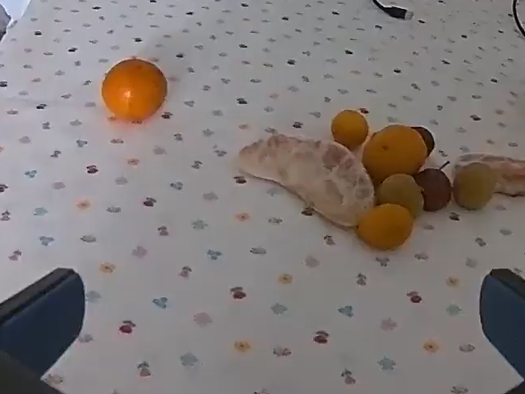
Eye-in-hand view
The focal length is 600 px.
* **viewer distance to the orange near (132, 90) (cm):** 38
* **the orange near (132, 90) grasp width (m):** 0.04
